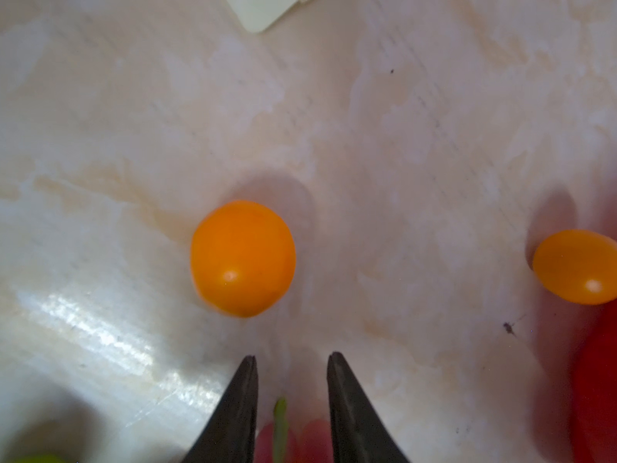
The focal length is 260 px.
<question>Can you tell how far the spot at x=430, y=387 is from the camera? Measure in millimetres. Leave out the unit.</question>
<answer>140</answer>
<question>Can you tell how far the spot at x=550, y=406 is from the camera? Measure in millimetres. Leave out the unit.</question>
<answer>175</answer>
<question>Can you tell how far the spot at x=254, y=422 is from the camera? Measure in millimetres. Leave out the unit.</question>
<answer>88</answer>
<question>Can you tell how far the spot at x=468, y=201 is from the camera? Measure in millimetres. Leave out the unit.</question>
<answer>129</answer>
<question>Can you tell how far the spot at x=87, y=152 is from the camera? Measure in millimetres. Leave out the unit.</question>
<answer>76</answer>
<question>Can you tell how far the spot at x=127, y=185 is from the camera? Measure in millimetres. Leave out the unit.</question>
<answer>81</answer>
